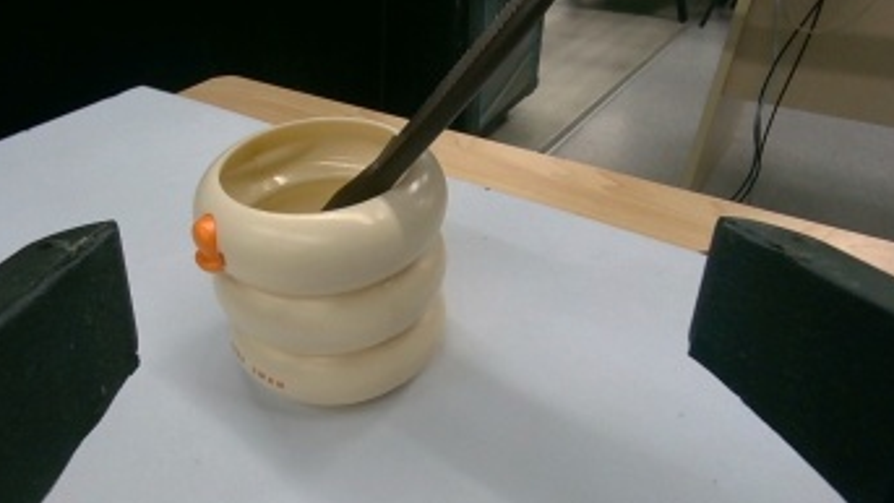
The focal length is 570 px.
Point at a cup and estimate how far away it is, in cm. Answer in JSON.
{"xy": [324, 274], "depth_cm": 20.0}
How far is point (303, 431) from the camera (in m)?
0.243
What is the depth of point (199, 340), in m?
0.290
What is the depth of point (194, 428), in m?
0.247
